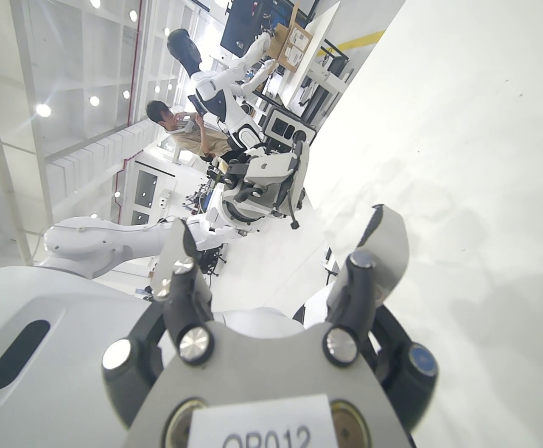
(1) Estimate depth: the point at (498,369). (Unit: m)
Solution: About 0.14 m
(2) Is the point at (229,38) more remote from the camera than the point at (322,244)?
Solution: Yep
(3) what is distance of the point at (496,192) to the camera
(Unit: m)
Solution: About 0.18 m
(4) Find the depth of the point at (107,58). (Unit: m)
Solution: About 3.79 m
